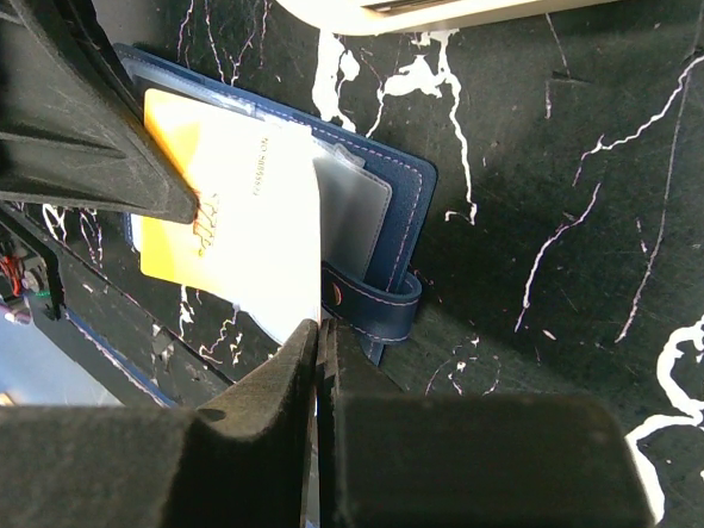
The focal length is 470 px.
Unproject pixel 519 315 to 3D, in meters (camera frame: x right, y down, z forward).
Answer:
(0.055, 0.017, 0.152)

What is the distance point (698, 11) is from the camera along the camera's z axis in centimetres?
10.2

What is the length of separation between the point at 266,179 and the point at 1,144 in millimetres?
97

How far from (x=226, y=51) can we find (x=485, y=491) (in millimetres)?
185

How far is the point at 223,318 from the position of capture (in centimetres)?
24.9

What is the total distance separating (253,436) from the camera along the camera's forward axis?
0.140 feet

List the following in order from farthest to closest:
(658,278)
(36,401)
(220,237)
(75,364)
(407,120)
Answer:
(36,401), (75,364), (220,237), (407,120), (658,278)

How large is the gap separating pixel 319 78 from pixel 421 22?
0.074 m

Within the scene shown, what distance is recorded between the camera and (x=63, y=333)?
39.5 cm

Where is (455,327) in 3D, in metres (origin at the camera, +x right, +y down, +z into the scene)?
(0.037, 0.023, 0.168)

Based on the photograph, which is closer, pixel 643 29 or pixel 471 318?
pixel 643 29

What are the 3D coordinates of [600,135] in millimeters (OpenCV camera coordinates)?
(64, -33, 121)

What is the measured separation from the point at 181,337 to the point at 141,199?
0.393 feet

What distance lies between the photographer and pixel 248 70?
17.6cm

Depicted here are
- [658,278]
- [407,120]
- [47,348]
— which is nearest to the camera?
[658,278]

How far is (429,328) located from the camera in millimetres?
175

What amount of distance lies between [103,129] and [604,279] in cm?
17.6

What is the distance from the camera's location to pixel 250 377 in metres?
0.094

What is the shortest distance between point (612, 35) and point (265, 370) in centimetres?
11.2

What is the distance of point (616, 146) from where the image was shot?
0.393 feet

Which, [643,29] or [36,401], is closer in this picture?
[643,29]

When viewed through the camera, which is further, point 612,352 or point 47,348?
point 47,348

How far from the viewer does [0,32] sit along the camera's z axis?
0.490 feet
